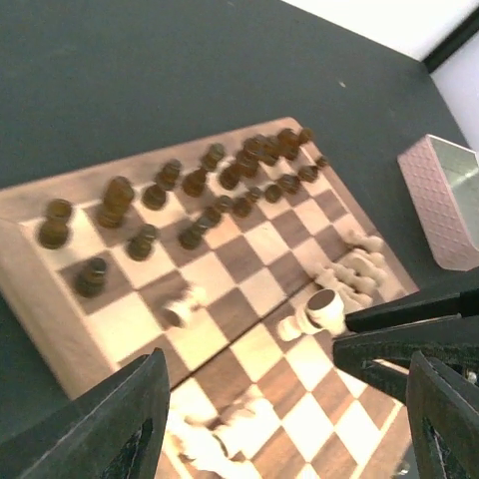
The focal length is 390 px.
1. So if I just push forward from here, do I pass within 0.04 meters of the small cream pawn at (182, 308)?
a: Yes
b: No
b
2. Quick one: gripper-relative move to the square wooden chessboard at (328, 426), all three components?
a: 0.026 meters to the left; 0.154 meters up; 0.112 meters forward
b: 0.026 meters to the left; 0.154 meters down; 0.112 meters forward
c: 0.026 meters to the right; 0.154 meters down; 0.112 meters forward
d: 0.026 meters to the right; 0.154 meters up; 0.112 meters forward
c
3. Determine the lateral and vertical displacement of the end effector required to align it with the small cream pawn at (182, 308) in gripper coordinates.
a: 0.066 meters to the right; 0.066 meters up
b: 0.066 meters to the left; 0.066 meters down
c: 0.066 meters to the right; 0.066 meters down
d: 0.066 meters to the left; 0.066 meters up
b
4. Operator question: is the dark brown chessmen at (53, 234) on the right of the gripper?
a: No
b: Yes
a
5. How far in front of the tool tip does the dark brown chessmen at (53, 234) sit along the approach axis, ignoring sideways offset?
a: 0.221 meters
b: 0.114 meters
b
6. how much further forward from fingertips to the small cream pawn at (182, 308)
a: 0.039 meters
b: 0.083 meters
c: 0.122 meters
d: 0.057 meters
c
